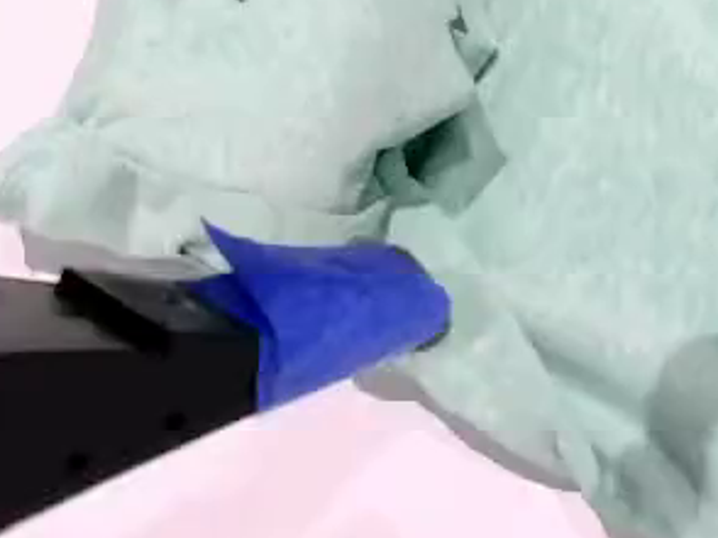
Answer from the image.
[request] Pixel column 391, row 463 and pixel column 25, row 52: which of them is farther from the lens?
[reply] pixel column 25, row 52
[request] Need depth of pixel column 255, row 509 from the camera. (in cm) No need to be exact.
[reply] 20 centimetres
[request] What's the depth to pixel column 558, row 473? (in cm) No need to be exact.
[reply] 16 centimetres
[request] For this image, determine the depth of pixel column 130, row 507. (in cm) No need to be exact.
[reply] 22 centimetres
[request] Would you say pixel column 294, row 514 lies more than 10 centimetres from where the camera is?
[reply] yes
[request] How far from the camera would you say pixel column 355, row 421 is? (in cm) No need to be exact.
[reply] 19 centimetres
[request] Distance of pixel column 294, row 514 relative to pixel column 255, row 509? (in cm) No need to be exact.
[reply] 1 centimetre
